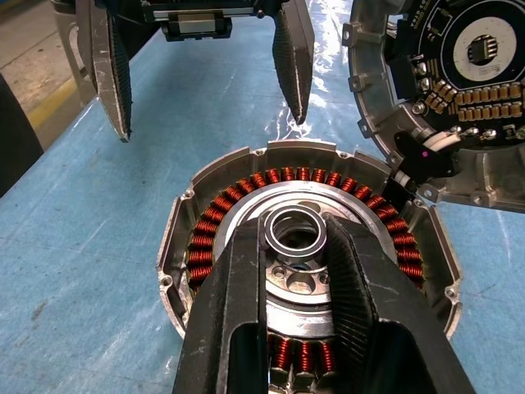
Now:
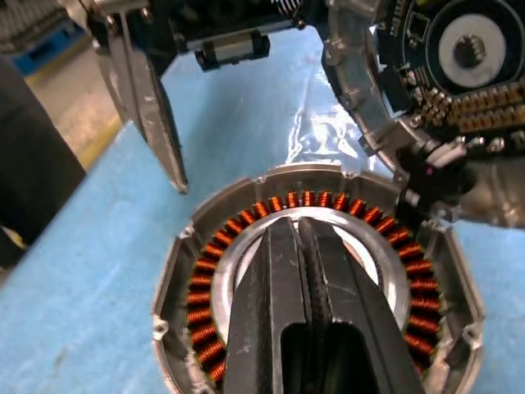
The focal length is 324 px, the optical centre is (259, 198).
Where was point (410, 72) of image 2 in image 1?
[422, 63]
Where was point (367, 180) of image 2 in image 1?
[360, 160]
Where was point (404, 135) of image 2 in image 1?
[406, 120]
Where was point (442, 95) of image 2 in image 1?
[449, 87]
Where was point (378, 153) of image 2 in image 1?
[375, 135]
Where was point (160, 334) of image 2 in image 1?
[165, 287]
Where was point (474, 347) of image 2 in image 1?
[451, 304]
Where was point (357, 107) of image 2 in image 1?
[362, 90]
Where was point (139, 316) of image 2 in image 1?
[127, 274]
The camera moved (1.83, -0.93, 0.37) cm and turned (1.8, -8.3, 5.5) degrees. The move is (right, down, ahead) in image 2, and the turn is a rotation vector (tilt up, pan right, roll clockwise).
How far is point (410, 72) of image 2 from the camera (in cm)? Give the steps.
In image 1: (422, 63)
Lens distortion: small
With the camera's turn undone = (422, 63) rotated by (-1.8, 8.3, -5.5) degrees = (468, 45)
Parallax in x = 468 - 410 = 58 px
Pixels from centre = 468 - 259 = 209 px
Depth = (focal length · move right - pixels from centre · move ahead) / parallax = (324 · 1.83 - 209 · 0.37) / 58 = (592.92 - 77.33) / 58 = 515.59 / 58 = 8.9 cm
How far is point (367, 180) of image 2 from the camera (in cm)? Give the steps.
In image 1: (360, 160)
Lens distortion: small
With the camera's turn undone = (360, 160) rotated by (-1.8, 8.3, -5.5) degrees = (410, 156)
Parallax in x = 410 - 367 = 43 px
Pixels from centre = 410 - 259 = 151 px
Depth = (focal length · move right - pixels from centre · move ahead) / parallax = (324 · 1.83 - 151 · 0.37) / 43 = (592.92 - 55.87) / 43 = 537.05 / 43 = 12.5 cm
